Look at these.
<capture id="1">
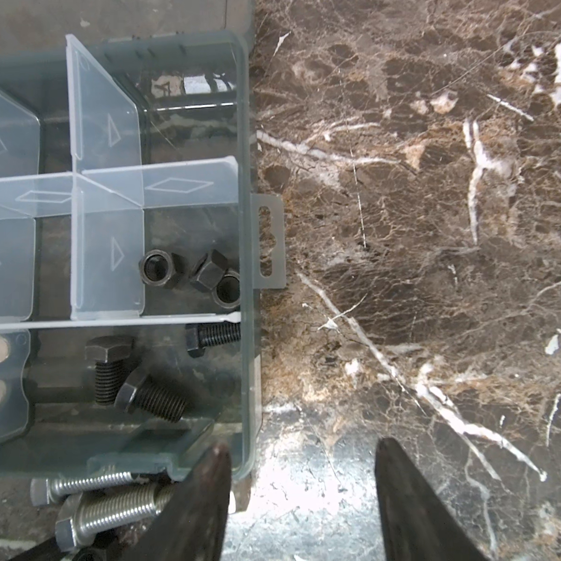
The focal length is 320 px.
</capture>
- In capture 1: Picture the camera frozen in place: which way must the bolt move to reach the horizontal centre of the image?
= right
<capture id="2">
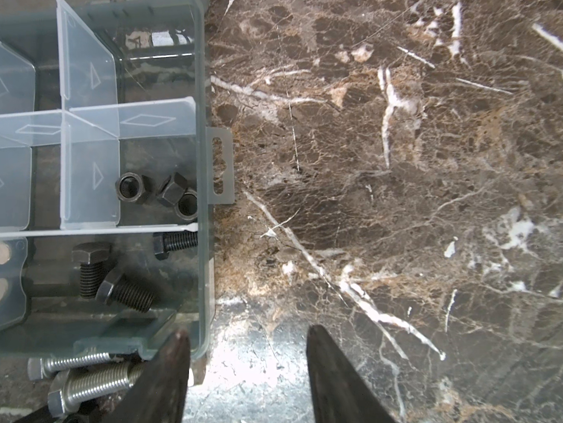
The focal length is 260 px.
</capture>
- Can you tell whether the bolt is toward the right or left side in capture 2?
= left
